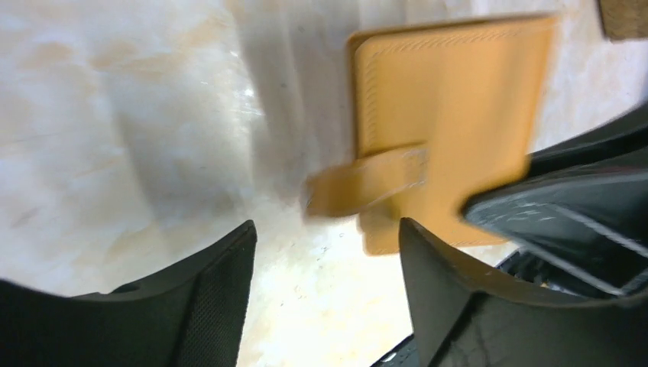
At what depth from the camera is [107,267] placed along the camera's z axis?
12.8 cm

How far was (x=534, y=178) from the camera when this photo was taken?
0.15 meters

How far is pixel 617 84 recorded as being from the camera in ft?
1.35

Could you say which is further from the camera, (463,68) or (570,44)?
(570,44)

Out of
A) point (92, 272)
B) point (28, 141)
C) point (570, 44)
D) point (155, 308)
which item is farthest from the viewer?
point (570, 44)

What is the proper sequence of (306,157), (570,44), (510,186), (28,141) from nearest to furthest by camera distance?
1. (28,141)
2. (510,186)
3. (306,157)
4. (570,44)

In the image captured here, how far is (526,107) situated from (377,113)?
0.06 meters

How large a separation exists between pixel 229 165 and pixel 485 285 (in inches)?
4.37

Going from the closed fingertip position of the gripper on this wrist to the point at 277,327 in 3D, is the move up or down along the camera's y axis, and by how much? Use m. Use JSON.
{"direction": "down", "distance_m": 0.065}

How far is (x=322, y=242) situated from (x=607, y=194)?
137mm

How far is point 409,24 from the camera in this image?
0.18 m

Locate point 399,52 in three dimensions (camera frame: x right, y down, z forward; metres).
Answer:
(0.023, -0.044, 0.110)

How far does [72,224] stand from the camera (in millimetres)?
117

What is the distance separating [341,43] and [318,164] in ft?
0.20

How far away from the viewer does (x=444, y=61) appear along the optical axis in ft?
0.37

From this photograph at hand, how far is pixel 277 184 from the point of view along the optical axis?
16.3cm

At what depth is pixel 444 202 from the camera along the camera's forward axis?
15.1 cm

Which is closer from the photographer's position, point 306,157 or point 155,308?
point 155,308

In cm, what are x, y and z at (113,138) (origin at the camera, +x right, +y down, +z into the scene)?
(-7.7, -1.6, 11.7)

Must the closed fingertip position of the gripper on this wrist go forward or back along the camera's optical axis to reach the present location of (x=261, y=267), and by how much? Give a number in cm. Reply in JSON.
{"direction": "forward", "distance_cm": 2.3}

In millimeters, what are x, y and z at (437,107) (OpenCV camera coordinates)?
(40, -28, 123)

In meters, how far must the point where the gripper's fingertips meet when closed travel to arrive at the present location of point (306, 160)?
0.04

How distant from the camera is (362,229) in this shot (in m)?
0.16

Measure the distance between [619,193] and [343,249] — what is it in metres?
0.14

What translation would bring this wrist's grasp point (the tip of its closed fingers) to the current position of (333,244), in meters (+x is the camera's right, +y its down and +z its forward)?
(0.002, 0.017, 0.049)

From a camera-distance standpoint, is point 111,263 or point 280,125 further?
point 280,125

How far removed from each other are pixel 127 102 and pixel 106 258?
0.06 meters
